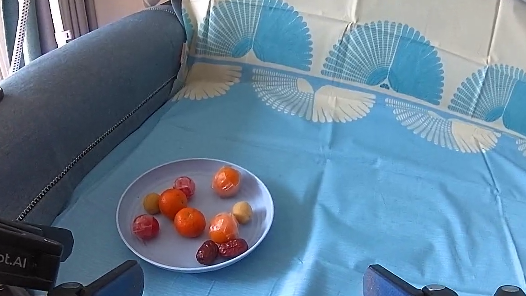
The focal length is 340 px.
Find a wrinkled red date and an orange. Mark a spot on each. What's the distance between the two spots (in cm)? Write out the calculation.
Wrinkled red date: at (230, 249), depth ≈ 37.8 cm
Orange: at (171, 199), depth ≈ 41.9 cm
Difference in the image plane ≈ 9.3 cm
Depth difference = 41.9 - 37.8 = 4.1 cm
Straight-line distance = sqrt(difference in the image plane^2 + depth difference^2) = sqrt(9.3^2 + 4.1^2) = 10.2 cm
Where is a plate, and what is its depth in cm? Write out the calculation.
Location: (169, 251)
Edge pixels: (116, 215), (273, 215)
Apparent size = 273 - 116 = 157 px
Actual size ≈ 19.7 cm
Depth = focal length * actual size / apparent size = 340 * 19.7 / 157 = 42.7 cm
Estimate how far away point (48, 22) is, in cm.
80.9
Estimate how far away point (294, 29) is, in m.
0.678
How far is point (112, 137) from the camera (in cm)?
54.0
